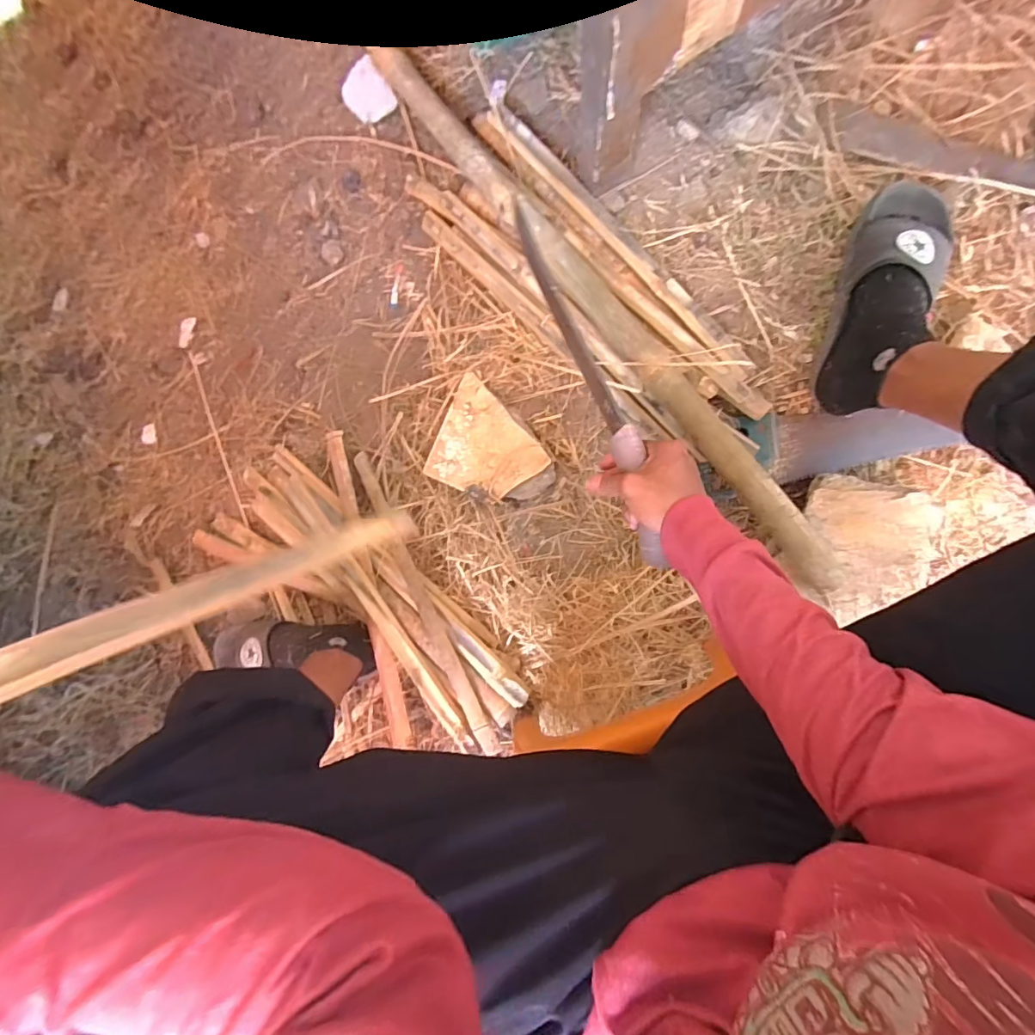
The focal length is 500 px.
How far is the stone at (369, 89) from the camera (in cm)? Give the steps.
Endpoints: (355, 62), (391, 114)
Physical span ≈ 9.3 cm
Span in the image = √((391 - 355)² + (114 - 62)²) = 63 px
Distance from the camera = focal length × physical span / span in the image = 500 × 9.3 / 63 = 73.8 cm
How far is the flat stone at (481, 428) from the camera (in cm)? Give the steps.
Endpoints: (438, 431), (554, 478)
Physical span ≈ 17.3 cm
Span in the image = √((554 - 438)² + (478 - 431)²) = 125 px
Distance from the camera = focal length × physical span / span in the image = 500 × 17.3 / 125 = 69.2 cm
